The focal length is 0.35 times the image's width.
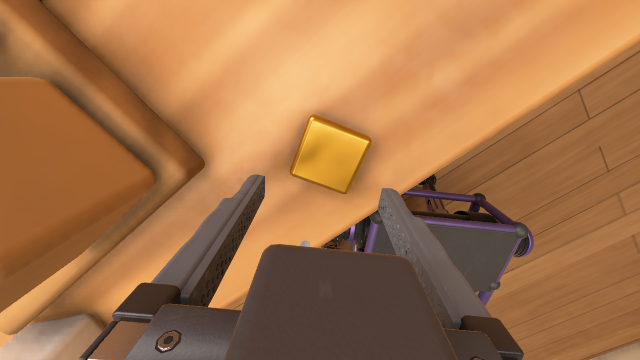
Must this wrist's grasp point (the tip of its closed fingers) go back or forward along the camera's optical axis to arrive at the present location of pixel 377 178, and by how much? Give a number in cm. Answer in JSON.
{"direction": "forward", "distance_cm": 2.0}

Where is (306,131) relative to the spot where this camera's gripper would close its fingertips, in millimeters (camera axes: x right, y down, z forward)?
(-11, -42, -5)

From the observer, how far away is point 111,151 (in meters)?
0.133

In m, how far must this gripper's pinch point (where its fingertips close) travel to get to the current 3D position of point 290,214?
0.048

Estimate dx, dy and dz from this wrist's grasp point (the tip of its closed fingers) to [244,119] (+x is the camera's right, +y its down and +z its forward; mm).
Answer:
(-56, -52, 4)

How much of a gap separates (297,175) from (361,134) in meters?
0.055

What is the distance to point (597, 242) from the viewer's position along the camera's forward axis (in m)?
1.167

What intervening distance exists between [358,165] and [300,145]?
0.145ft

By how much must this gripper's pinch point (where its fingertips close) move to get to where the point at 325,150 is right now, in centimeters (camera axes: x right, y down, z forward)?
(0.2, -2.9, -0.1)

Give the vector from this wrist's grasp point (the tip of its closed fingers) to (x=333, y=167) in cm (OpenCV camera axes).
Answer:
(0.8, -1.8, 0.4)

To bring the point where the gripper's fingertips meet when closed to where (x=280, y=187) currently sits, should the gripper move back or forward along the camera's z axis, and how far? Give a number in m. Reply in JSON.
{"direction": "forward", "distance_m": 0.024}

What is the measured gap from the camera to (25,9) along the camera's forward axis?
0.130 m

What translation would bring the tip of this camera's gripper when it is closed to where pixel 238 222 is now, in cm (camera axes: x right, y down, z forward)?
(-4.1, 1.1, -5.5)

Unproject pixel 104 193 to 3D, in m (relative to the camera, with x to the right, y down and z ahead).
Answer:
(-0.105, 0.007, 0.116)

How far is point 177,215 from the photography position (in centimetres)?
20.4

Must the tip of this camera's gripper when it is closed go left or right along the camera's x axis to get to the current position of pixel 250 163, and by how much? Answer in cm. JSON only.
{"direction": "left", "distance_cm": 5.6}

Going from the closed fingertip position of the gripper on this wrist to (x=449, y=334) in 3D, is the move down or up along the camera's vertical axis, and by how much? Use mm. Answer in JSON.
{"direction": "down", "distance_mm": 29}

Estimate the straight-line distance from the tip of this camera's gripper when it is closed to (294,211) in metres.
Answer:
0.044

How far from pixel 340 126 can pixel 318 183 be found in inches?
1.76

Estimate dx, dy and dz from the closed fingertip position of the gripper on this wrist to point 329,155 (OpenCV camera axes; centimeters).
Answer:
(0.5, -2.6, 0.1)
